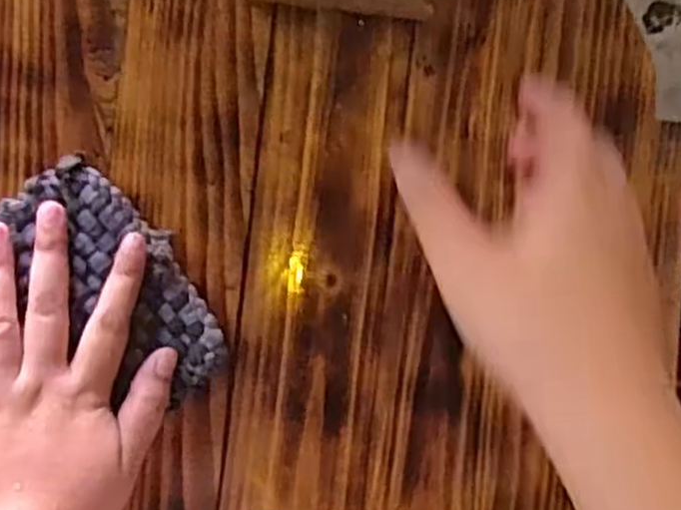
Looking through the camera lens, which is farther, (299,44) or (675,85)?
(675,85)

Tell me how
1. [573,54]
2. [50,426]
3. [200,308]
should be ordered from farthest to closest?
[573,54] > [200,308] > [50,426]

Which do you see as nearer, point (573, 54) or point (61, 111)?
point (61, 111)

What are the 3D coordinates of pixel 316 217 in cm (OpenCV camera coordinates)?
(-1.3, -2.1, 40.8)

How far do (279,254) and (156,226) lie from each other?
0.07 m

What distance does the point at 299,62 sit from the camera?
1.315 ft

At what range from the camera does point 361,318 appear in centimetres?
41.5

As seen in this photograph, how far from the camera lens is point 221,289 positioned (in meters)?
0.40

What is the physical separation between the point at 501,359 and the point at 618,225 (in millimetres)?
66

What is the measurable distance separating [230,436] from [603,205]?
23.3 cm

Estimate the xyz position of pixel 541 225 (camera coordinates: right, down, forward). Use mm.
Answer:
(69, -11, 261)

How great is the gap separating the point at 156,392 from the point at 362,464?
12.2cm

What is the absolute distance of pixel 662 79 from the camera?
83.6 cm

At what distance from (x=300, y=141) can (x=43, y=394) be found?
0.18m

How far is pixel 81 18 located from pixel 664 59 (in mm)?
680

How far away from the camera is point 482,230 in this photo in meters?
0.26

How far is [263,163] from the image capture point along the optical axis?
0.40 m

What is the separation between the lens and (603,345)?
241mm

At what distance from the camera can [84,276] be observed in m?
0.38

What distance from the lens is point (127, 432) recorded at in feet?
1.21

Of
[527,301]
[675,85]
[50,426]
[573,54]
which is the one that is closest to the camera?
[527,301]

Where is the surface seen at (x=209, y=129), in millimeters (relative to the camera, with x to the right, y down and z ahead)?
(-70, -67, 394)

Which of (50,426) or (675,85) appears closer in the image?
(50,426)
